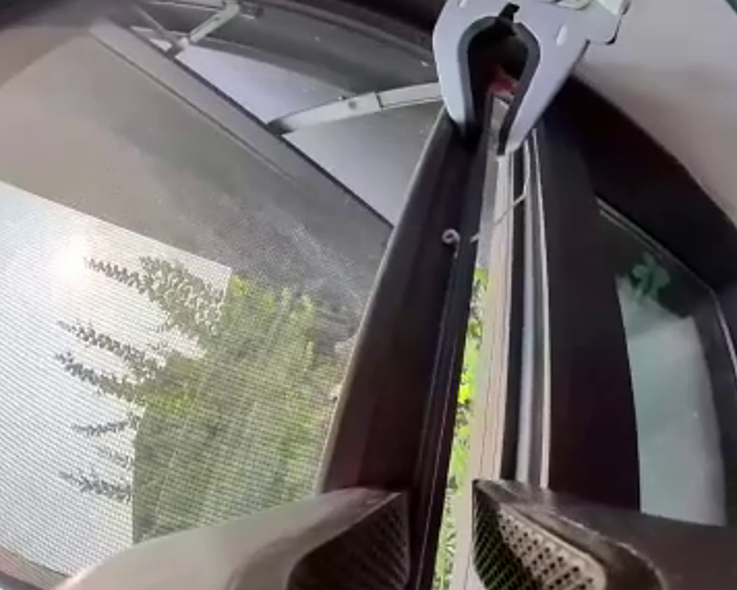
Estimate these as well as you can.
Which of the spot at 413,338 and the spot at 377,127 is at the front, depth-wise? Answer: The spot at 413,338.
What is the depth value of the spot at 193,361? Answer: 15.5 inches.
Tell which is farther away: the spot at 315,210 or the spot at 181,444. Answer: The spot at 315,210.
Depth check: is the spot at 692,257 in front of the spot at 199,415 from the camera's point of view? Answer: No.
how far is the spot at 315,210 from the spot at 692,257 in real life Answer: 30.6 inches.
